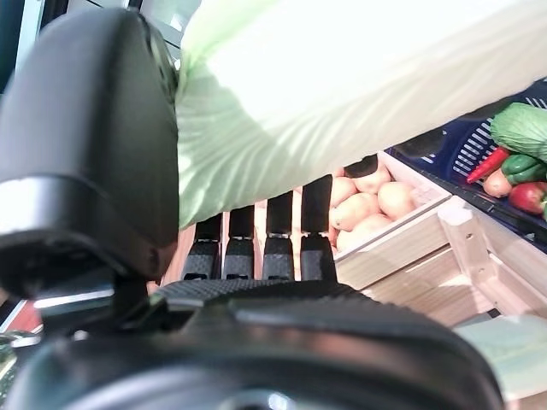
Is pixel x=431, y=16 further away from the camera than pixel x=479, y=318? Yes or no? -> No.
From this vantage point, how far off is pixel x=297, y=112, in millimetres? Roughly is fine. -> About 90 mm.
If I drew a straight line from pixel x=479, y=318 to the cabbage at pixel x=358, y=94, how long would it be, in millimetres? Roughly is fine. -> About 399 mm.
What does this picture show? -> A black robotic hand is close to a large pale green leafy vegetable, with a wooden crate and a blue basket of produce behind it.
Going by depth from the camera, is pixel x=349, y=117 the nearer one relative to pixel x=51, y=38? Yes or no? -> No.
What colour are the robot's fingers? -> The robot's fingers are black.
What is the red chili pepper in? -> The blue basket.
